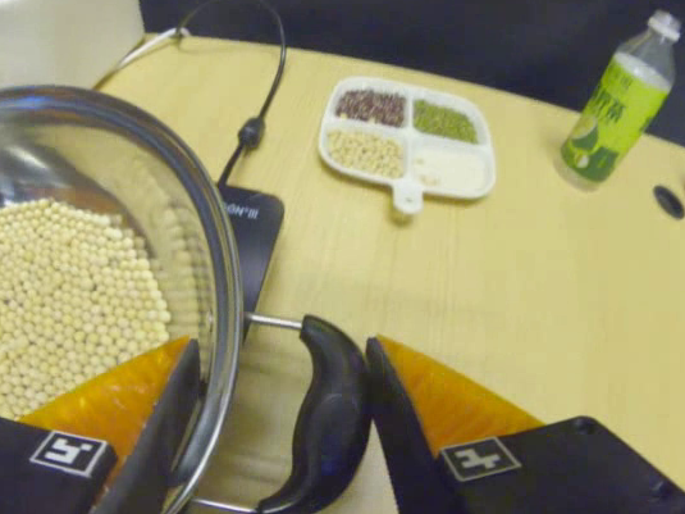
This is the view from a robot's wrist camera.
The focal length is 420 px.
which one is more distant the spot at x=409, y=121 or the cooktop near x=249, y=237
The spot at x=409, y=121.

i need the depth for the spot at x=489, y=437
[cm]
Approx. 9 centimeters.

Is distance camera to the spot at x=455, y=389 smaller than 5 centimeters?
No.

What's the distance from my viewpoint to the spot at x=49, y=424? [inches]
Approx. 3 inches.

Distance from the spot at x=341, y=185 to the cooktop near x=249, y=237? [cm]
Approx. 12 centimeters.

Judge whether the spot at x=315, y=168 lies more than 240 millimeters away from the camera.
Yes.

